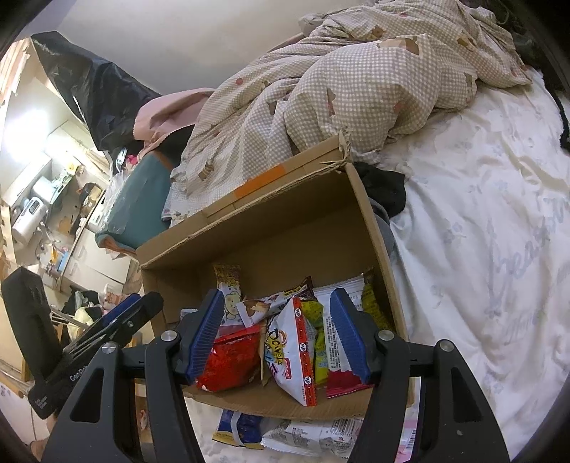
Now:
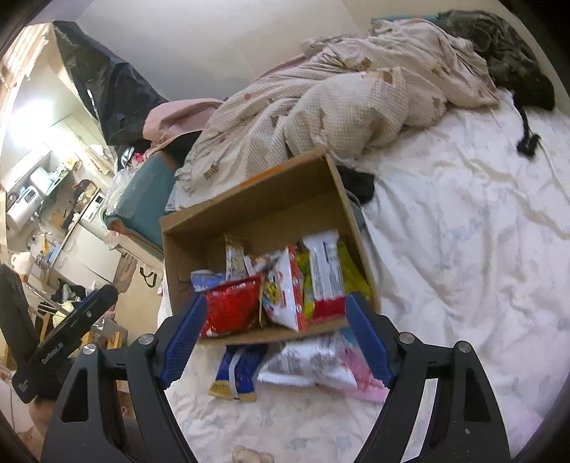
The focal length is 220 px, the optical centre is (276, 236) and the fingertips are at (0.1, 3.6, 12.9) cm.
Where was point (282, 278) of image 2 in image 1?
[286, 340]
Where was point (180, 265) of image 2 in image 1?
[166, 304]
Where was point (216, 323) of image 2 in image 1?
[210, 382]
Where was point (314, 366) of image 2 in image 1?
[324, 446]
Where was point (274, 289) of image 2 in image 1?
[277, 346]
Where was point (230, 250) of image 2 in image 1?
[222, 287]
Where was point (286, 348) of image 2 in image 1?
[291, 427]
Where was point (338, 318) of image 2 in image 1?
[356, 392]
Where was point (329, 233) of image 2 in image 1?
[351, 281]
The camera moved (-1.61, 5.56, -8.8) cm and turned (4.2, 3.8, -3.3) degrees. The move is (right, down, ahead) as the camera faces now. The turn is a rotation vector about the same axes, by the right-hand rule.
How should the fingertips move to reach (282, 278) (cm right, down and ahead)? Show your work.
Same point in image 1: (286, 340)
Lens distortion: too large to triangulate
Depth by eye ≈ 26.0 cm
Right of the camera = (x − centre x) × depth / focal length = (282 − 276) × 26.0 / 220 = 0.7 cm
Down from the camera = (y − centre y) × depth / focal length = (278 − 236) × 26.0 / 220 = 5.0 cm
From the fingertips = (right, down, depth) − fingertips = (0.7, 5.0, 26.0) − (0.1, 3.6, 12.9) = (0.6, 1.4, 13.1) cm
Between the fingers? no
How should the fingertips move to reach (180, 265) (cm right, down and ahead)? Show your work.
Same point in image 1: (166, 304)
Lens distortion: too large to triangulate
Depth by eye ≈ 33.8 cm
Right of the camera ≈ -15.8 cm
Down from the camera ≈ 4.8 cm
From the fingertips = (right, down, depth) − fingertips = (-15.8, 4.8, 33.8) − (0.1, 3.6, 12.9) = (-15.9, 1.2, 20.9) cm
Between the fingers? no
